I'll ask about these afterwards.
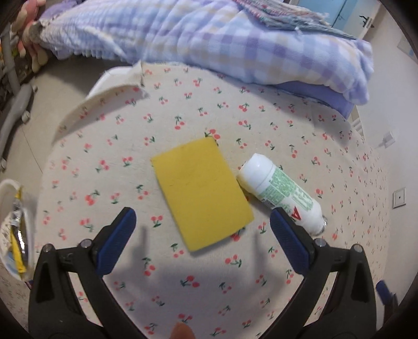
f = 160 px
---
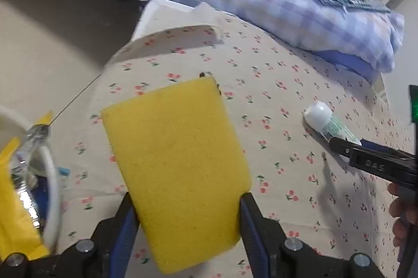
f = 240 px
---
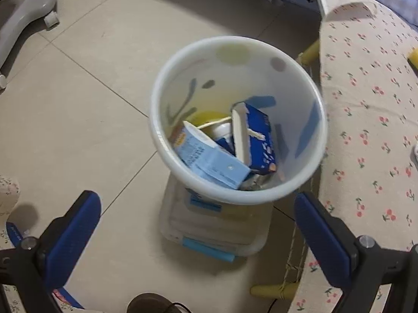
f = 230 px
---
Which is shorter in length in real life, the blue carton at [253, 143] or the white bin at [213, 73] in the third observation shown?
The blue carton.
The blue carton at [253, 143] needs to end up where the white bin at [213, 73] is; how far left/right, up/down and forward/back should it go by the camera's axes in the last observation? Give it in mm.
Left: 49 mm; up: 93 mm; forward: 18 mm.
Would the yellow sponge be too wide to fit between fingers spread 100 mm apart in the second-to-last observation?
No.
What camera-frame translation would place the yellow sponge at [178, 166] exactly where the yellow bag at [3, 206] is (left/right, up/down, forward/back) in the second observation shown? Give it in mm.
Left: 151 mm; down: 44 mm; forward: 47 mm.
